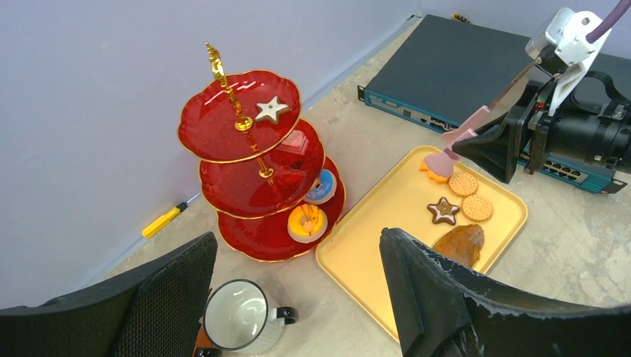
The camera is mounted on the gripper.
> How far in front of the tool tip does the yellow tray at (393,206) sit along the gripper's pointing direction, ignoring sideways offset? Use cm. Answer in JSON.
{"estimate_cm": 26.4}
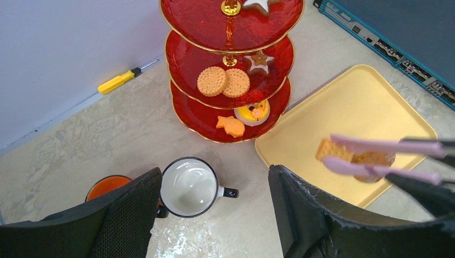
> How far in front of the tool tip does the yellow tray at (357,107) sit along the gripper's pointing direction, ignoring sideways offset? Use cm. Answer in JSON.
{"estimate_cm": 26.9}
